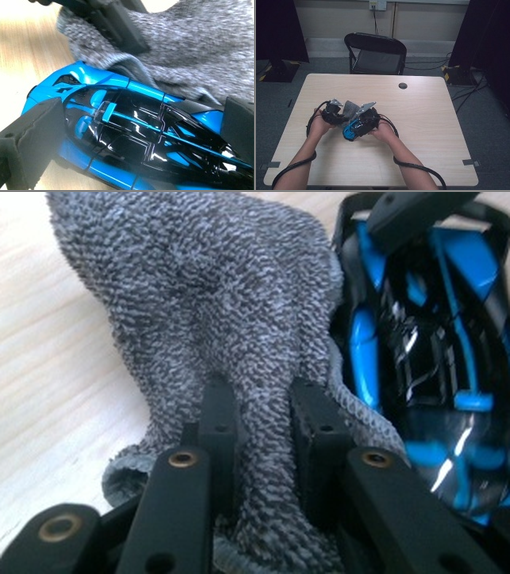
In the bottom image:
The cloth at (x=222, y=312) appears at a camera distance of 8.6cm.
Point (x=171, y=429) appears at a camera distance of 9.0cm.
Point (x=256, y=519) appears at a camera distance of 7.4cm.
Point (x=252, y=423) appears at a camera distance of 8.0cm.
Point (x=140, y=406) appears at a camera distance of 12.6cm.
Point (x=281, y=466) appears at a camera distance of 7.8cm.
